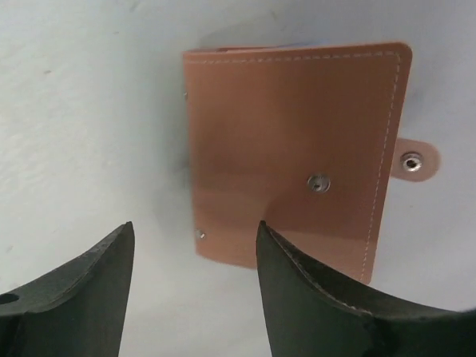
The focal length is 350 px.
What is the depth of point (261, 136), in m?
0.129
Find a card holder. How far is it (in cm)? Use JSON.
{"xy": [295, 108], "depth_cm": 11.7}
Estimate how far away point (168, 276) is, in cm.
20.7
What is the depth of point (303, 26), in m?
0.152
